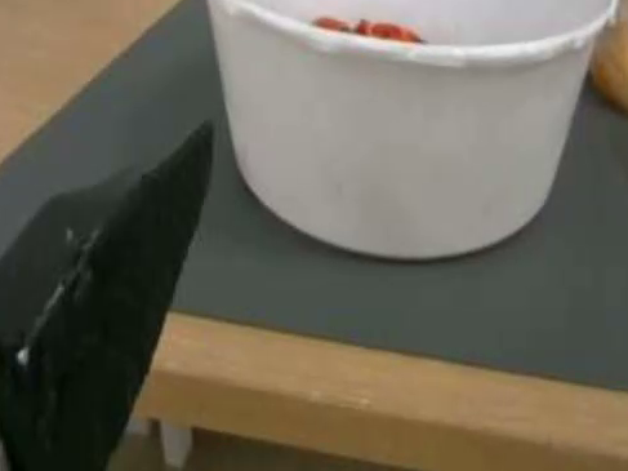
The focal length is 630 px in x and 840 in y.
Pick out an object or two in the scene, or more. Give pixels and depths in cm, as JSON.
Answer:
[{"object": "bowl", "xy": [408, 76], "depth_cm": 23.5}]

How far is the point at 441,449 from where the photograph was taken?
242 millimetres

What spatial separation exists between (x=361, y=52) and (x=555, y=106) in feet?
0.325

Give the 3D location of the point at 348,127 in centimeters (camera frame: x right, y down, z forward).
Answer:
(1.6, -3.4, 25.6)

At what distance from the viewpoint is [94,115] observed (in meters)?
0.384

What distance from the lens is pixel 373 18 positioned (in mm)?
422

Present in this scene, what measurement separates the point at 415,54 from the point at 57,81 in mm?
279

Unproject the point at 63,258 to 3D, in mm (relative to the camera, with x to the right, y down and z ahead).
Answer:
(-32, 2, 87)

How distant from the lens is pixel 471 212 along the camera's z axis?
279 millimetres

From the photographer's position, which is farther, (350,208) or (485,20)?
(485,20)

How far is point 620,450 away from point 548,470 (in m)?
0.028

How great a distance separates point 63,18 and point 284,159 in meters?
0.285

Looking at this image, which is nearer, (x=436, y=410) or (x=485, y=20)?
(x=436, y=410)

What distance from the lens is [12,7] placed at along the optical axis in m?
0.504

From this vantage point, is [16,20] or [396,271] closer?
[396,271]

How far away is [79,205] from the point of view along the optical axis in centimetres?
9.8

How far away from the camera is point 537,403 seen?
23.9 cm

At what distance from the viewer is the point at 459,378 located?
0.819 ft
